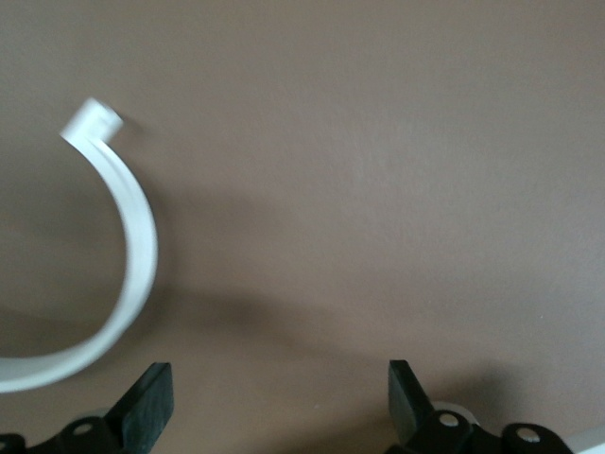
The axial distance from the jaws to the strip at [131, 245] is 4.6 cm.
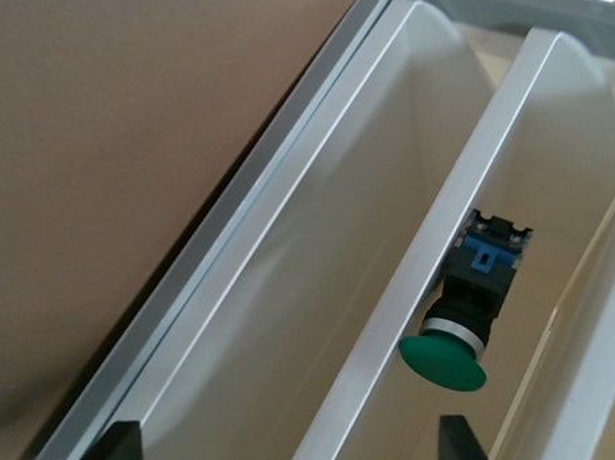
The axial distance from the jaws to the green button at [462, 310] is 2.8 cm.
